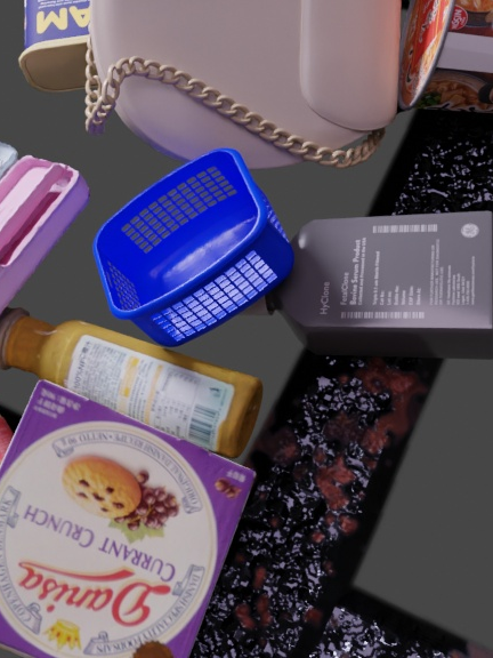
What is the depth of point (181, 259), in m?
0.631
